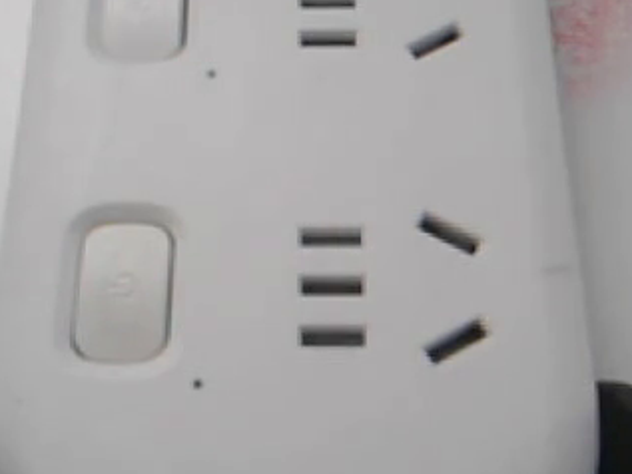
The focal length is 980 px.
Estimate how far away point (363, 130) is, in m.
0.116
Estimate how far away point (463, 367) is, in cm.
10.4
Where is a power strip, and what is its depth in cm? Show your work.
Pixel: (288, 369)
Endpoints: (10, 203), (569, 203)
Size in pixels = 569 − 10 = 559 px
Real size ≈ 6.5 cm
Distance = focal length × real size / size in pixels = 980 × 6.5 / 559 = 11.4 cm
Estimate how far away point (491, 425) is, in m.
0.101
